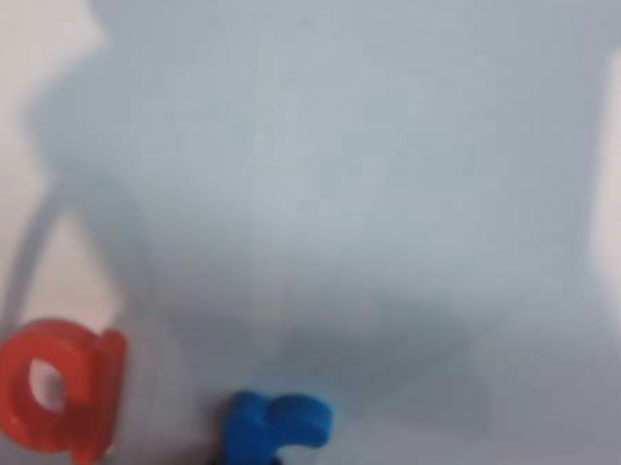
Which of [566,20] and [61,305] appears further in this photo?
[61,305]

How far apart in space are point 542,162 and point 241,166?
0.040 meters

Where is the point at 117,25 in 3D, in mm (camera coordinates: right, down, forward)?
(-26, -28, 85)

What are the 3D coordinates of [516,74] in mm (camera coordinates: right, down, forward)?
(26, -20, 79)

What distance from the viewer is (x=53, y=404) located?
103 mm

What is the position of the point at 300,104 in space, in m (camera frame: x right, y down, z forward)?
(-0.001, -0.017, 0.084)

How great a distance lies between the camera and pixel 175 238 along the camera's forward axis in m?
0.092

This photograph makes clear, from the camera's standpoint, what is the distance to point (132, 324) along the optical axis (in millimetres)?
97

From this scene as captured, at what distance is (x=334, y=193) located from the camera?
8.6 cm

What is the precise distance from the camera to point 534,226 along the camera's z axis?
0.084 m

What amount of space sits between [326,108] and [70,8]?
0.037m

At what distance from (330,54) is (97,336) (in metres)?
0.056

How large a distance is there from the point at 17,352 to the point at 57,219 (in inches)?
0.88

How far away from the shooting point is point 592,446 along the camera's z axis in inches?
3.58

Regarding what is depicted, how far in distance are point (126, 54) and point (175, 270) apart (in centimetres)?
3.1

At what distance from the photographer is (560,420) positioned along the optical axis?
90 mm

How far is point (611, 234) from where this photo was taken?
8.2 centimetres

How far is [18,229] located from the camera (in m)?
0.096

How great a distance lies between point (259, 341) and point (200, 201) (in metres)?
0.023
